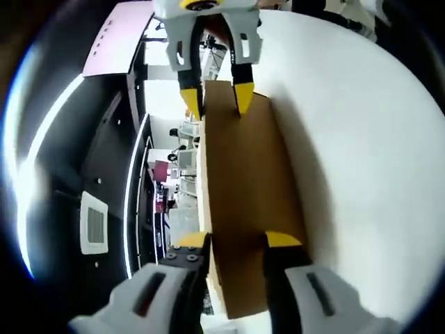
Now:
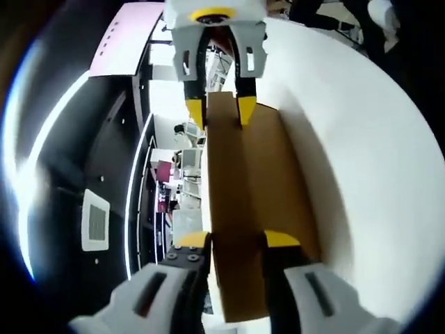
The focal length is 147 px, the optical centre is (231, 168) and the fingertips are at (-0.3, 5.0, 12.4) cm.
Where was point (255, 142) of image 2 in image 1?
[250, 133]
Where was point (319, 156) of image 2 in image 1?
[308, 148]
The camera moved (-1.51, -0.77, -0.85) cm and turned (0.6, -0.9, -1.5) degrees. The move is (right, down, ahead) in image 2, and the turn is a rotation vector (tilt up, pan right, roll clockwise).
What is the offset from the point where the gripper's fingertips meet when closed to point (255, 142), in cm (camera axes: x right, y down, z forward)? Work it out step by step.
Match in image 1: (250, 133)
Lens distortion: small
With the camera's turn undone = (250, 133) rotated by (-0.6, 0.9, 1.5) degrees = (253, 135)
Disparity in y = 135 - 142 = -7 px, too small to triangulate
Depth by eye ≈ 18.5 cm
Right of the camera = (x - centre x) * depth / focal length = (255 - 231) * 18.5 / 147 = 3.0 cm
Down from the camera = (y - centre y) * depth / focal length = (142 - 168) * 18.5 / 147 = -3.3 cm
From the fingertips = (right, down, depth) - fingertips = (3.0, -3.3, 18.5) - (-0.3, 5.0, 12.4) = (3.3, -8.3, 6.1) cm
Would the fingertips close on that exact spot? no
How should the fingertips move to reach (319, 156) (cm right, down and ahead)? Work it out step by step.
Match in image 1: (308, 148)
Lens distortion: too large to triangulate
Depth by eye ≈ 16.5 cm
Right of the camera ≈ 11.3 cm
Down from the camera ≈ -1.5 cm
From the fingertips = (right, down, depth) - fingertips = (11.3, -1.5, 16.5) - (-0.3, 5.0, 12.4) = (11.6, -6.5, 4.1) cm
Would the fingertips close on that exact spot? no
